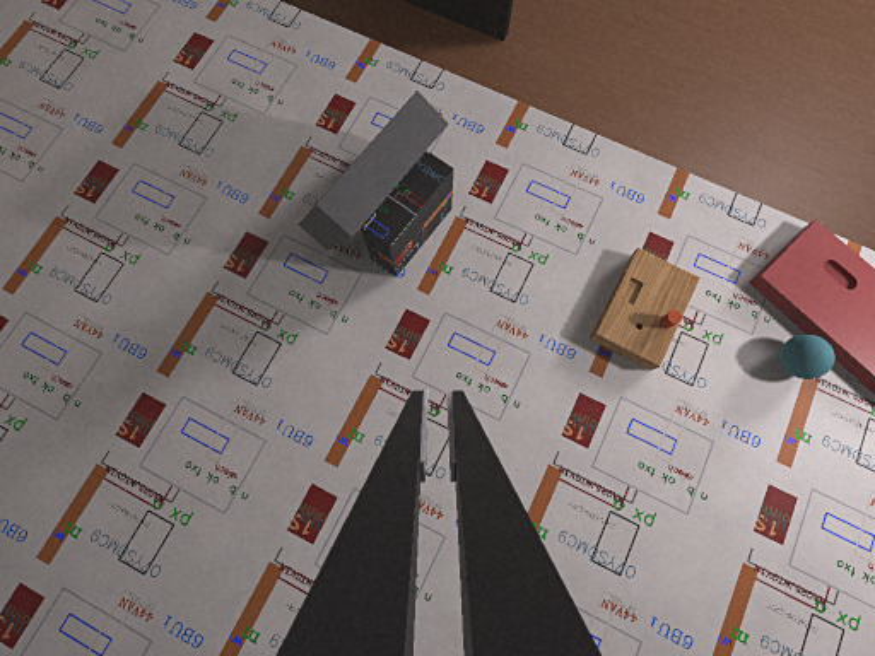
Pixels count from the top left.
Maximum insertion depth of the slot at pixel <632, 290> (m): 0.004 m
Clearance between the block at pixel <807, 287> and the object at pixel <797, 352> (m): 0.012 m
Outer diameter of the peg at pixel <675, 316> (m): 0.013 m
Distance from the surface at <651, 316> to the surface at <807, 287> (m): 0.159 m
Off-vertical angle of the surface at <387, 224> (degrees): 90°
